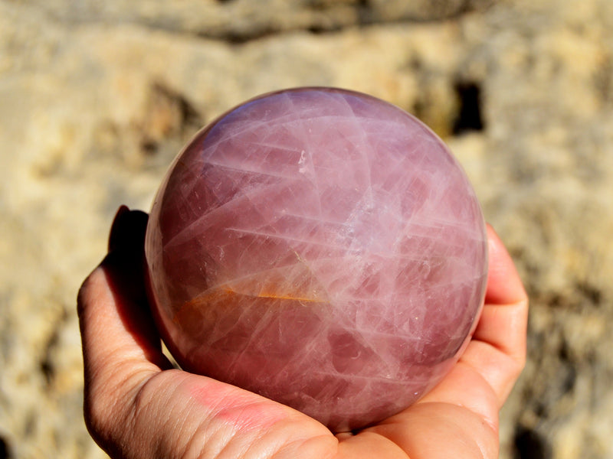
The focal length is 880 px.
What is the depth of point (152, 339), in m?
0.275
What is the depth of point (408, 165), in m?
0.244
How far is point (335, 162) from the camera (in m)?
0.239
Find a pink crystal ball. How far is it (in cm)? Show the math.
Pixel: (318, 255)
Edges: (166, 177), (470, 331)
Span in the image = sqrt((470 - 166)^2 + (331 - 177)^2) = 341 px
Real span: about 9.3 cm
Depth = focal length * real span / span in the image = 880 * 9.3 / 341 = 24.0 cm
